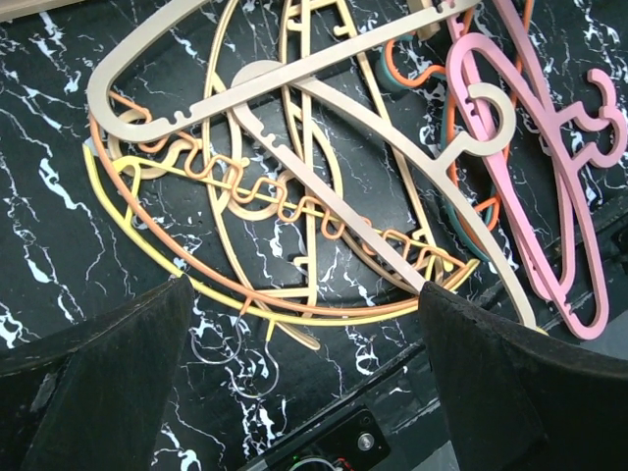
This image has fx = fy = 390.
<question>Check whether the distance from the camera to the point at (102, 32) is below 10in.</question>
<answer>No.</answer>
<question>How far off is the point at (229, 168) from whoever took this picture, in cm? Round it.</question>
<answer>Roughly 39cm.</answer>
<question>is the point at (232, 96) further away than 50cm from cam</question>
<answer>No.</answer>
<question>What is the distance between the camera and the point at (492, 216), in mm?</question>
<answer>Roughly 455mm.</answer>
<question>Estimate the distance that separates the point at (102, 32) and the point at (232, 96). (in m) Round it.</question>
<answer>Roughly 0.14m.</answer>
